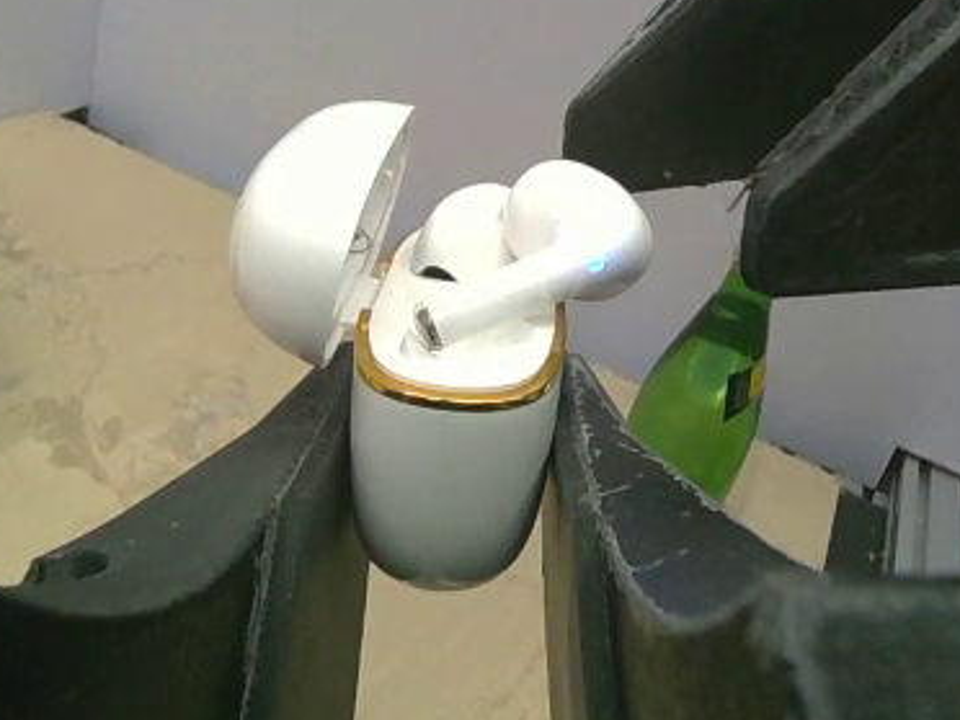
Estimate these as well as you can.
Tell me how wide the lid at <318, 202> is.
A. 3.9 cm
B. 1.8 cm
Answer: B
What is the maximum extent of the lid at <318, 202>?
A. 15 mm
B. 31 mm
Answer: B
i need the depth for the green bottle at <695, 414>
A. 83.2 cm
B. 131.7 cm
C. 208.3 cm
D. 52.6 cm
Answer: D
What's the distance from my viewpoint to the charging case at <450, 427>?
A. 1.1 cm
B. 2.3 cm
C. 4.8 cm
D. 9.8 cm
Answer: D
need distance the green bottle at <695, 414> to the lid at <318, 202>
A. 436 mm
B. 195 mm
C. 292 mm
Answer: A
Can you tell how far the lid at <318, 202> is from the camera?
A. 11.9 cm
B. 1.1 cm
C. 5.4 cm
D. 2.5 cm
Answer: A
